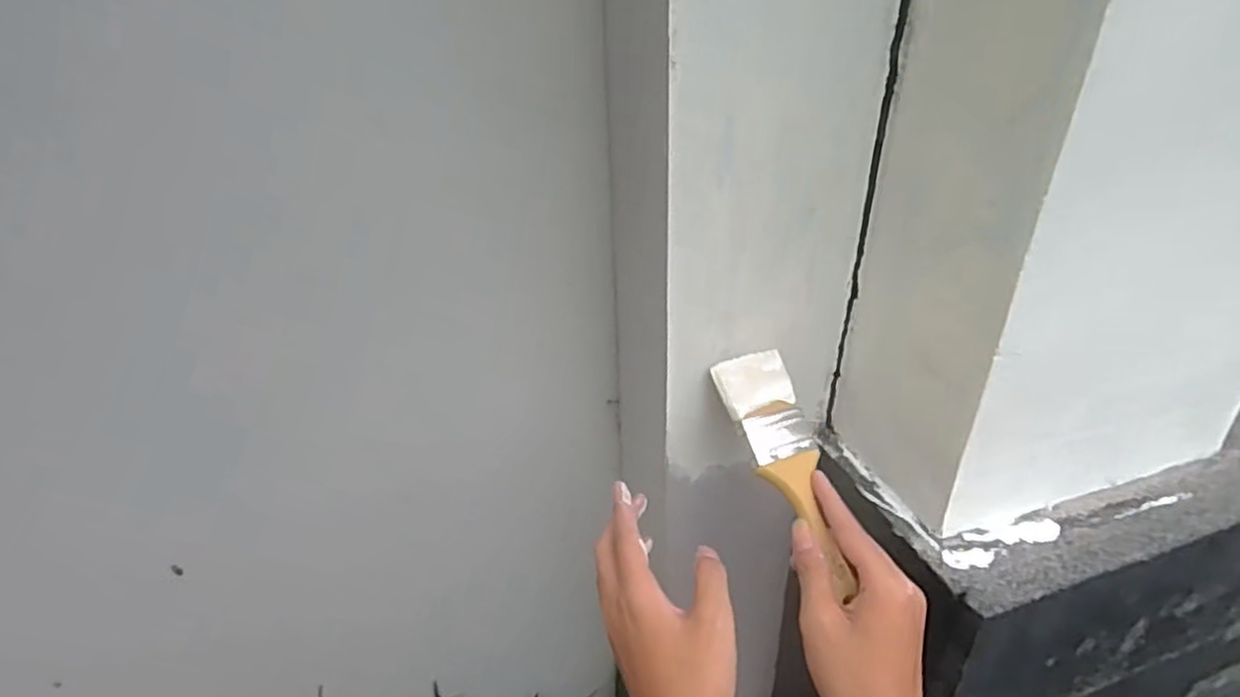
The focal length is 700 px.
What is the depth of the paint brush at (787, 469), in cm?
46.0
